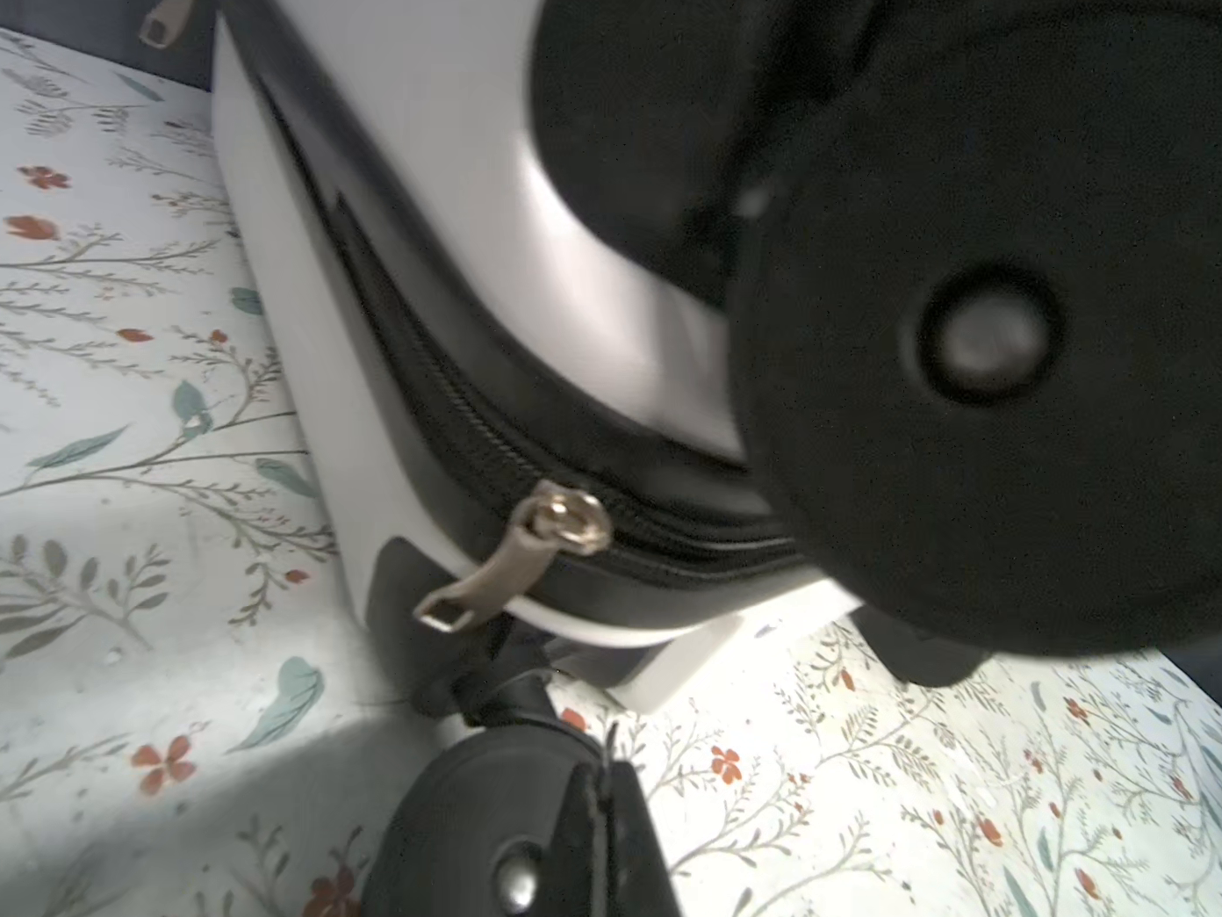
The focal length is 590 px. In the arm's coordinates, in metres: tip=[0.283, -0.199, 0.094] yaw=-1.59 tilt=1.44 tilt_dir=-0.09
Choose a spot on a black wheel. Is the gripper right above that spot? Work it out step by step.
Black wheel: pixel (488, 854)
Going straight down, the gripper lands at: (515, 888)
Offset right in the picture ≈ -0.006 m
Offset up in the picture ≈ 0.005 m
Picture right, in the arm's axes = (cos(yaw), sin(yaw)) = (cos(-1.59), sin(-1.59)) = (-0.019, -1.000)
Picture up, in the arm's axes = (-sin(yaw), cos(yaw)) = (1.000, -0.019)
Move = offset right * picture right + offset up * picture up = -0.006 * (-0.019, -1.000) + 0.005 * (1.000, -0.019) = (0.005, 0.006) m
Goal = tip + move = (0.283, -0.199) + (0.005, 0.006) = (0.288, -0.193) m
Length of the move = sqrt(0.005^2 + 0.006^2) = 0.008 m
Lined up (within 0.02 m)? 0.008 < 0.02, so yes
